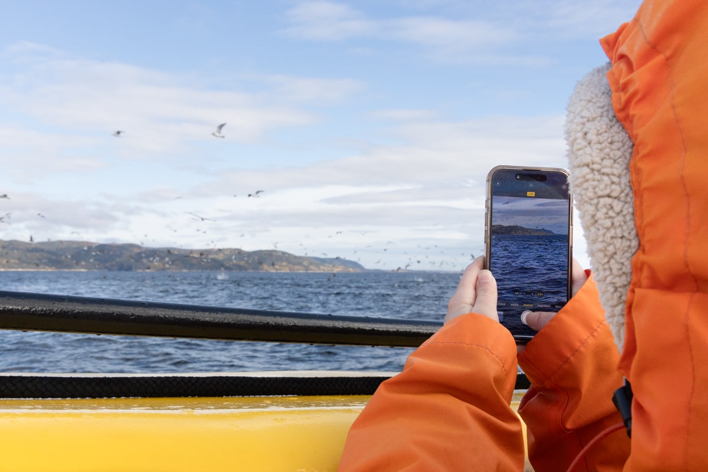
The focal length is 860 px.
Taking its longest dimension, the smartphone at [528, 242] measures about 15.0 cm.
The smartphone at [528, 242] is approximately 7.6 cm in width.
The depth of the smartphone at [528, 242] is 74.4 cm.
